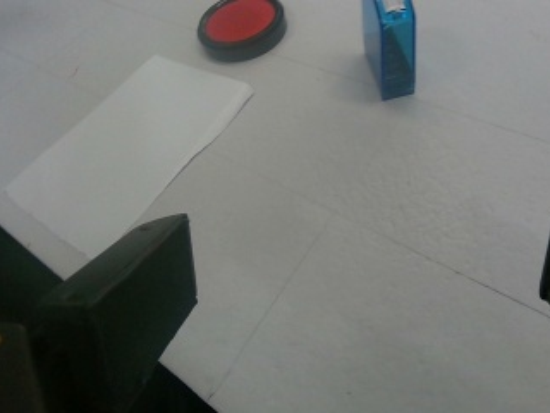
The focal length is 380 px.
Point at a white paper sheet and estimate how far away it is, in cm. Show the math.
Location: (91, 184)
Endpoints: (48, 226), (203, 71)
Apparent size = √((203 - 48)² + (226 - 71)²) = 219 px
Actual size ≈ 14.7 cm
Distance = focal length · actual size / apparent size = 380 · 14.7 / 219 = 25.5 cm
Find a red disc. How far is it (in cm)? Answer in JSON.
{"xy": [243, 18], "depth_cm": 28.6}
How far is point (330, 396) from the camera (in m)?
0.160
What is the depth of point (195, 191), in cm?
22.5
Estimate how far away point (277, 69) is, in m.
0.268
